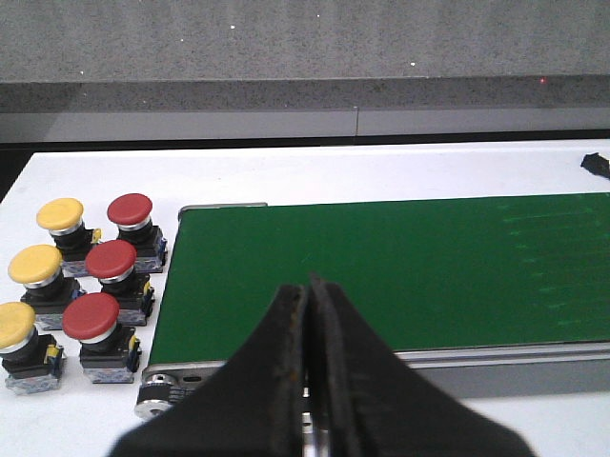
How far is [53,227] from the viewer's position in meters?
0.402

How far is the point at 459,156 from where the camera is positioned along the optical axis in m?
0.583

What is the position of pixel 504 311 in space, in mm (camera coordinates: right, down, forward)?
(141, 74, 334)

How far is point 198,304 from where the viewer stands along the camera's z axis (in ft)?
1.128

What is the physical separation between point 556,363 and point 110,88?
20.23 inches

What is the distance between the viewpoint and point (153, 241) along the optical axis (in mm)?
437

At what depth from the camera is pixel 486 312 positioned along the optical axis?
33.4cm

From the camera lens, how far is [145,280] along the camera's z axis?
15.79 inches

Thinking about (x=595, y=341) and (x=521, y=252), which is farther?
(x=521, y=252)

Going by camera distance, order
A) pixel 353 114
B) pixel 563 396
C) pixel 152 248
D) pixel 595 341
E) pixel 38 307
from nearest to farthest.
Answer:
pixel 595 341, pixel 563 396, pixel 38 307, pixel 152 248, pixel 353 114

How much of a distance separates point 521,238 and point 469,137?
254 mm

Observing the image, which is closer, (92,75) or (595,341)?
(595,341)

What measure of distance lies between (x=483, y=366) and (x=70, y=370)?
0.319m

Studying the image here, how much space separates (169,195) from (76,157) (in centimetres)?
14.9

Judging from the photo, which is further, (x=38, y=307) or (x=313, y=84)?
(x=313, y=84)

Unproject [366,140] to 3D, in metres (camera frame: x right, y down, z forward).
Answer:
(0.079, -0.087, 0.607)

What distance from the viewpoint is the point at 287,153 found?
0.591 metres

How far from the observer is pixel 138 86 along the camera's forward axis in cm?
53.9

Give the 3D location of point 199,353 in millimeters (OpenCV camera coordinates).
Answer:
(-71, 98, 314)

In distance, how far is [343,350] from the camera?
0.079 metres

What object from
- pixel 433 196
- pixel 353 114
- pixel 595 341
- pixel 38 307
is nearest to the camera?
pixel 595 341

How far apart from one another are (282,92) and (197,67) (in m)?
0.107

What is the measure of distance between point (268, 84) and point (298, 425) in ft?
1.651
